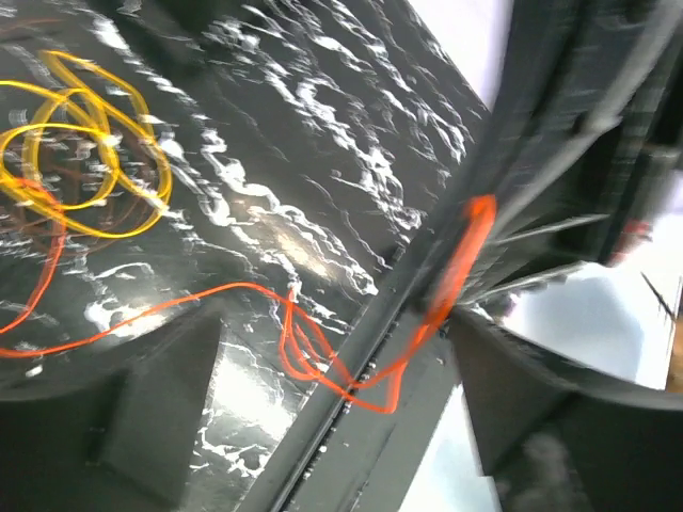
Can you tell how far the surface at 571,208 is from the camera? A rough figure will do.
0.16m, roughly.
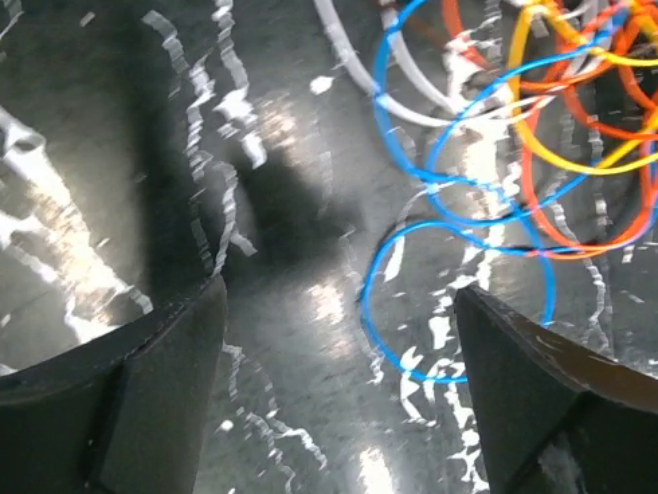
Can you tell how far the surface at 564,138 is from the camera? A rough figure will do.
0.21m, roughly.
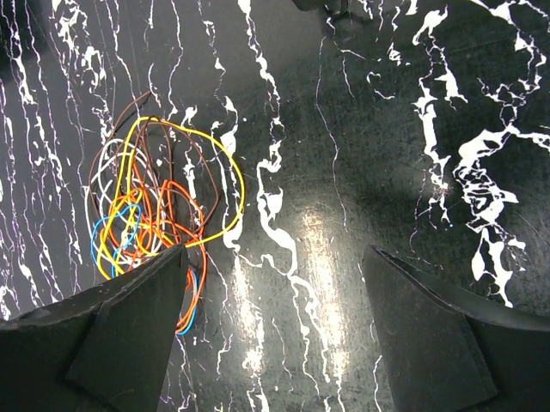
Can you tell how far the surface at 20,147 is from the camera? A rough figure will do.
0.42m, roughly.
